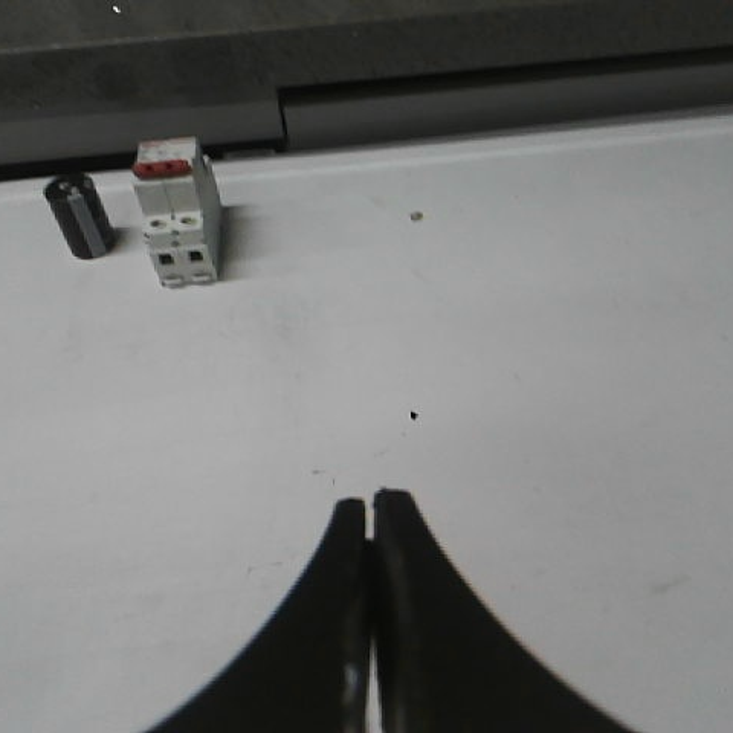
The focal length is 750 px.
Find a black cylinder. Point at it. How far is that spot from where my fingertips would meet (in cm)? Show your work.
Where the fingertips would meet: pixel (388, 555), depth ≈ 11.7 cm
Black cylinder: pixel (74, 199), depth ≈ 45.7 cm
Ahead = object depth - fingertip depth = 45.7 - 11.7 = 34.0 cm
Right of the fingertips ≈ -18.1 cm
Down from the fingertips ≈ -12.2 cm
Straight-line distance = sqrt(ahead^2 + right^2 + down^2) = sqrt(34.0^2 + (-18.1)^2 + (-12.2)^2) = 40.4 cm
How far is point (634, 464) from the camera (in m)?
0.358
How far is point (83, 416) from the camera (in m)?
0.400
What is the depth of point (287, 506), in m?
0.354
